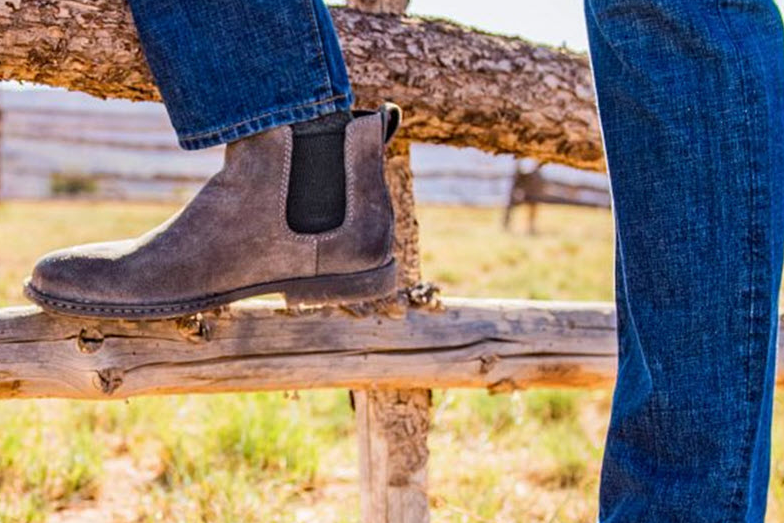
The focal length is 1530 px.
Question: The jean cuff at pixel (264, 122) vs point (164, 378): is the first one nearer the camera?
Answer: yep

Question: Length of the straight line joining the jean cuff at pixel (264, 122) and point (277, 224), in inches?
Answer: Approximately 3.5 inches.

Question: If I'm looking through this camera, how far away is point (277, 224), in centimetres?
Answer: Depth: 127.7 centimetres.

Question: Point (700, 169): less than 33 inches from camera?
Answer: nope

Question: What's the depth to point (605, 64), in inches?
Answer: 46.7 inches.

